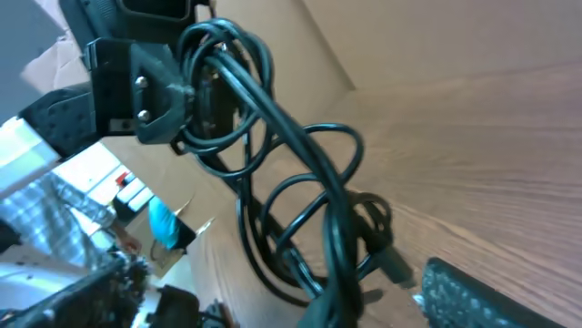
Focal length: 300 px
The photo places pixel (505, 68) at a depth of 0.597 m.
The distance between the lens and pixel (38, 124) is 0.263 m.
In the comparison between pixel (459, 208) and pixel (503, 280), the closer to the camera is pixel (503, 280).
The range from the camera to pixel (22, 119) is 0.262 m.
The range from the camera to pixel (68, 130) is 0.265 m.
Pixel (165, 261) appears at a camera distance of 3.119 m.
The distance from pixel (459, 208) to pixel (503, 280) is 0.122 m.
